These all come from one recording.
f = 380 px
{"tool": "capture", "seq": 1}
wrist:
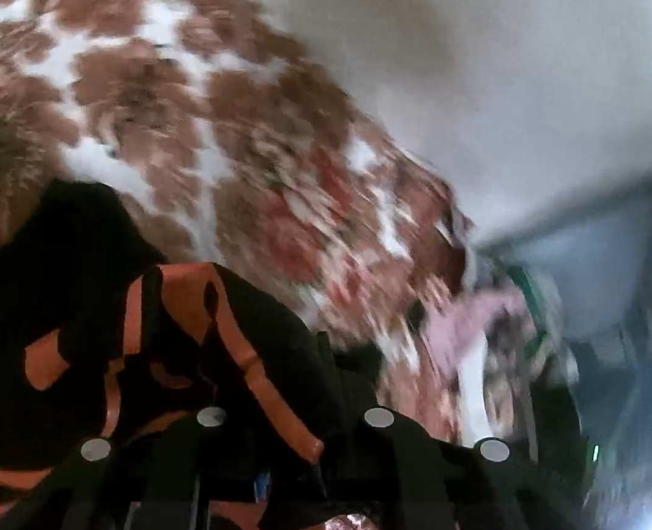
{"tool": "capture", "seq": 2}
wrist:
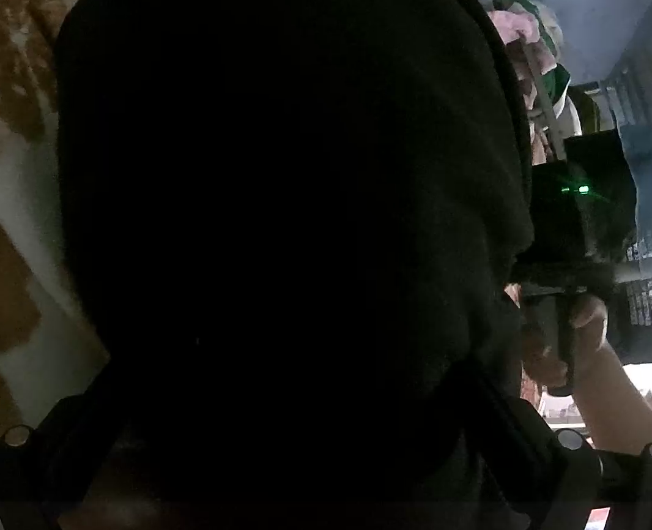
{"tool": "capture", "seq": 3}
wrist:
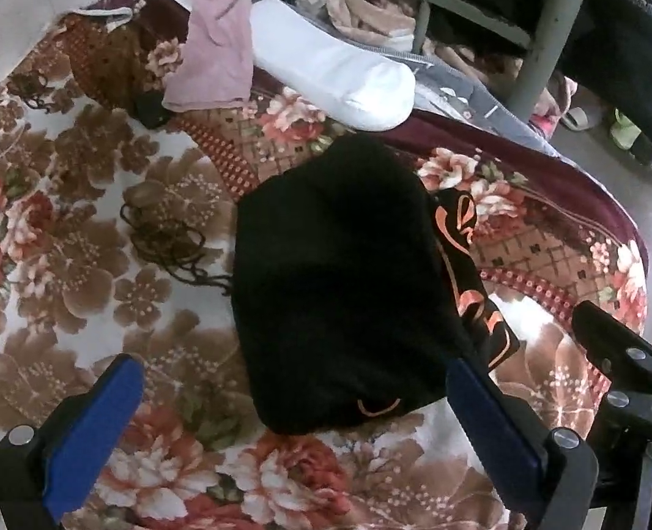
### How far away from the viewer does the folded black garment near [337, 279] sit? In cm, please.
From where the picture was taken, the folded black garment near [337, 279] is about 35.6 centimetres away.

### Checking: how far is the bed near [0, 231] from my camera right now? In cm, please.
The scene depth at the bed near [0, 231] is 46.9 centimetres.

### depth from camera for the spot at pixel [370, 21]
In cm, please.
Measured from the camera, the spot at pixel [370, 21] is 55.5 centimetres away.

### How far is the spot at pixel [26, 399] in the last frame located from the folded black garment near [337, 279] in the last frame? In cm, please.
The distance separating the spot at pixel [26, 399] in the last frame and the folded black garment near [337, 279] in the last frame is roughly 45.3 centimetres.

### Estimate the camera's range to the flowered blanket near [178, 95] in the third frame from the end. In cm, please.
The photo places the flowered blanket near [178, 95] in the third frame from the end at a depth of 45.0 centimetres.

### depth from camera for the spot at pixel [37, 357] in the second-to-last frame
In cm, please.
The scene depth at the spot at pixel [37, 357] in the second-to-last frame is 7.7 centimetres.

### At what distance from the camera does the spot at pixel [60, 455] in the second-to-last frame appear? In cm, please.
From where the picture was taken, the spot at pixel [60, 455] in the second-to-last frame is about 5.8 centimetres away.

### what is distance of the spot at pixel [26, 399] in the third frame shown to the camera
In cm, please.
The distance from the camera to the spot at pixel [26, 399] in the third frame shown is 36.8 centimetres.

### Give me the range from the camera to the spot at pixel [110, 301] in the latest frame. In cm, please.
The spot at pixel [110, 301] in the latest frame lies at roughly 44.3 centimetres from the camera.

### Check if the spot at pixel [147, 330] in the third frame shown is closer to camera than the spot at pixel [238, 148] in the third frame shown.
Yes

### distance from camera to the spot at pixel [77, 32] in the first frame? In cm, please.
The scene depth at the spot at pixel [77, 32] in the first frame is 31.7 centimetres.

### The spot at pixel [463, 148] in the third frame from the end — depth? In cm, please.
The range from the camera to the spot at pixel [463, 148] in the third frame from the end is 89.2 centimetres.

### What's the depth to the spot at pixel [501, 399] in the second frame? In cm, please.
The range from the camera to the spot at pixel [501, 399] in the second frame is 8.8 centimetres.

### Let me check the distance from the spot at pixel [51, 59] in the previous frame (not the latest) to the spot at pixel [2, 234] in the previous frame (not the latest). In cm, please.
The 3D distance between the spot at pixel [51, 59] in the previous frame (not the latest) and the spot at pixel [2, 234] in the previous frame (not the latest) comes to 6.2 centimetres.

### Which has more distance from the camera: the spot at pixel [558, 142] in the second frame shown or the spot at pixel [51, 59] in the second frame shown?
Comparing how far the spot at pixel [51, 59] in the second frame shown and the spot at pixel [558, 142] in the second frame shown are from the camera, the farther is the spot at pixel [558, 142] in the second frame shown.

